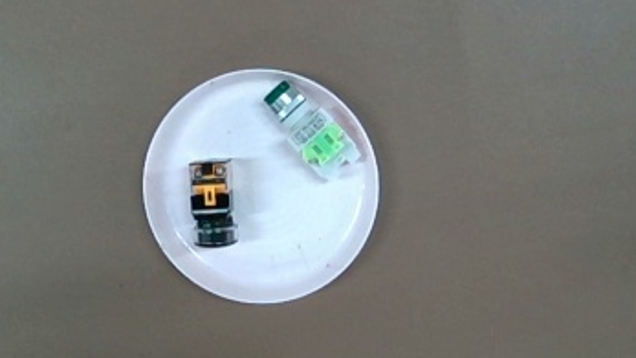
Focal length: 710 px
[request] Can you tell how far the switch located at (213, 204) is from the camera, in cm?
[reply] 54.3
[request] I'm about to grab the plate located at (285, 267). How wide is it, in cm?
[reply] 18.7
[request] Not the pixel distance, the real one: how far is the plate located at (285, 267) from the switch located at (213, 204), in cm?
[reply] 8.2
